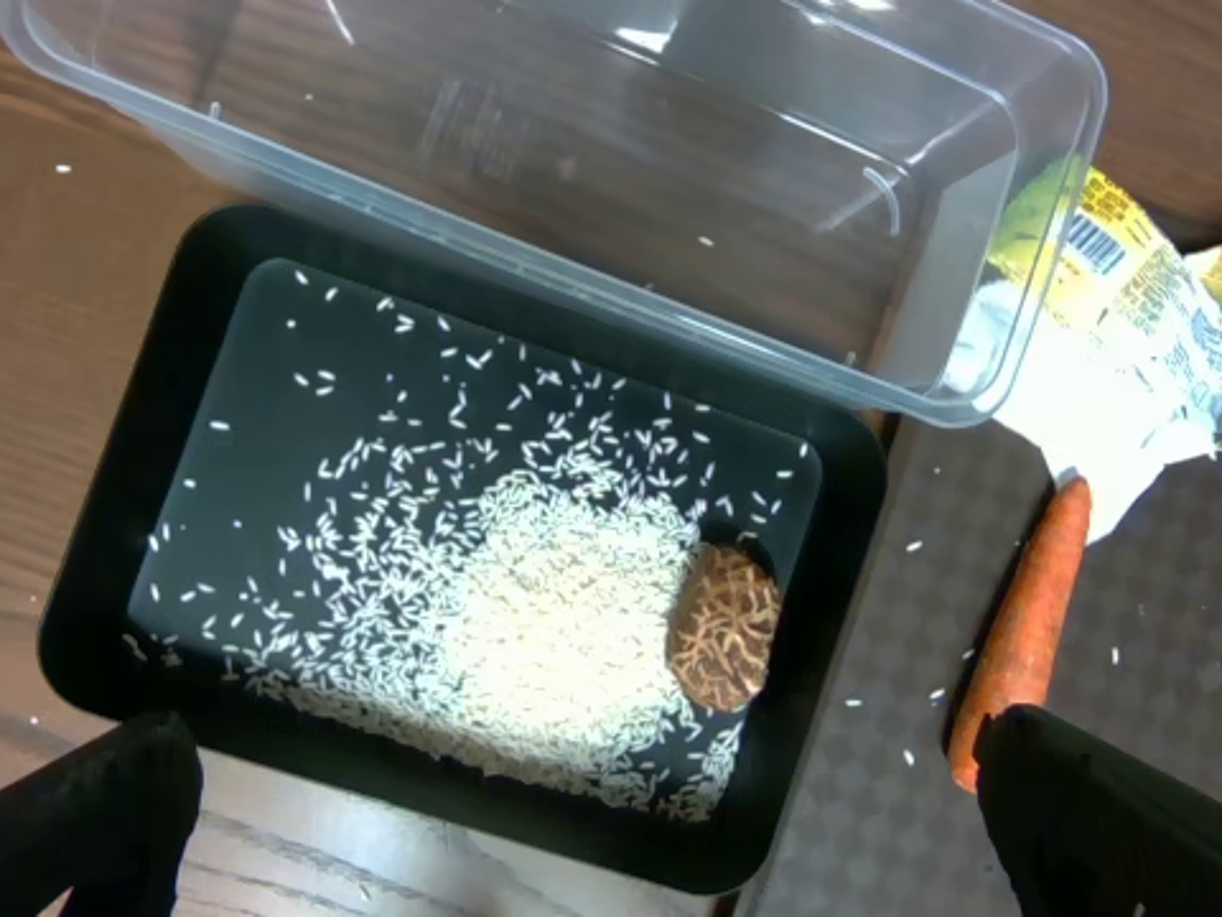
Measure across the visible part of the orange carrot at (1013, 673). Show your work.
Physical span ≈ 13.8 cm
Edge pixels: (969, 791), (1087, 481)
Span in the image = √((1087 − 969)² + (791 − 481)²) = 332 px
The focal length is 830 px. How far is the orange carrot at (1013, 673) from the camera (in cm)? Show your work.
Depth = focal length × physical span ÷ span in the image = 830 × 13.8 ÷ 332 = 34.5 cm
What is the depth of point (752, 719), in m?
0.337
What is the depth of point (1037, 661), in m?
0.331
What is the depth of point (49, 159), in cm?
32.2
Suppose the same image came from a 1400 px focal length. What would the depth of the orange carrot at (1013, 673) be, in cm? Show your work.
Depth = focal length × physical span ÷ span in the image = 1400 × 13.8 ÷ 332 = 58.2 cm
